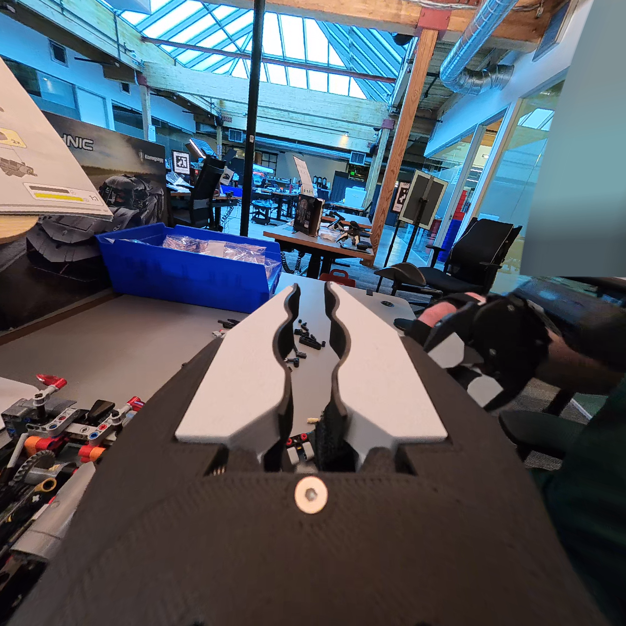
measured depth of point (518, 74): 133 inches
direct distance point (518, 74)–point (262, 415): 207 inches
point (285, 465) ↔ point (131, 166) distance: 23 inches
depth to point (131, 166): 19 inches
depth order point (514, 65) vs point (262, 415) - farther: point (514, 65)
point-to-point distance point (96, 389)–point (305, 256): 161 inches
